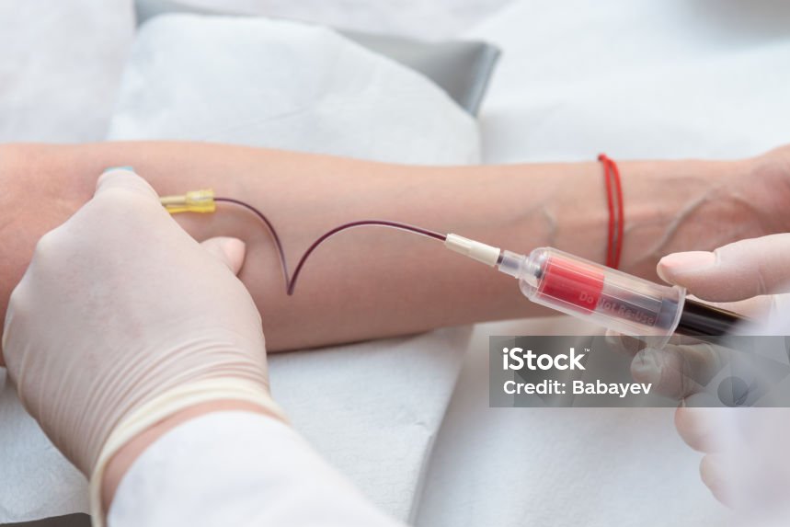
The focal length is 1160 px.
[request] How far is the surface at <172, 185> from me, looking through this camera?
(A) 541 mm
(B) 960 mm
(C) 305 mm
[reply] A
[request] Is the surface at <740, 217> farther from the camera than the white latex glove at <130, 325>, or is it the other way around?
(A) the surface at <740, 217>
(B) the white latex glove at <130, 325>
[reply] A
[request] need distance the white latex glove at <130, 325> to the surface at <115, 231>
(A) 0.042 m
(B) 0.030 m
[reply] A
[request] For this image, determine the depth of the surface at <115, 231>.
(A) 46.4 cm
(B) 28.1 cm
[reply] A
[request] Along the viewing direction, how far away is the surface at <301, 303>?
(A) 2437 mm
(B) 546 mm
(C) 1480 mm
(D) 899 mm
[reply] B
